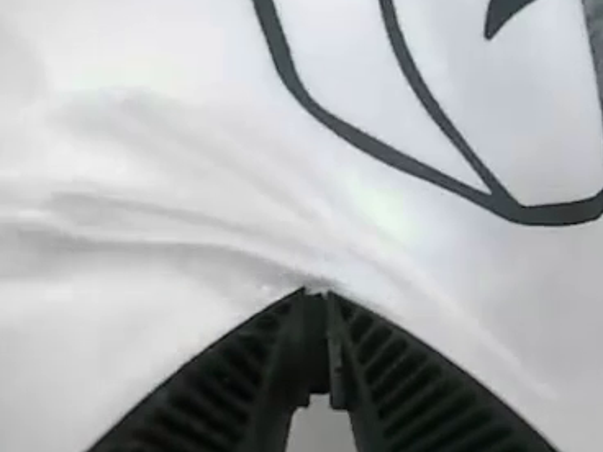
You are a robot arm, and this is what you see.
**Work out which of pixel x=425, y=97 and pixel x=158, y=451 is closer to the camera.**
pixel x=158, y=451

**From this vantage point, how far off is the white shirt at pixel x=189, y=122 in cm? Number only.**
12.3

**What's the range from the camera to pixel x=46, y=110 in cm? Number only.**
12.0

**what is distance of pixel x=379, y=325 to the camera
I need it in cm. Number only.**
11.9

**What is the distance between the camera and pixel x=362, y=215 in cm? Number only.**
13.2

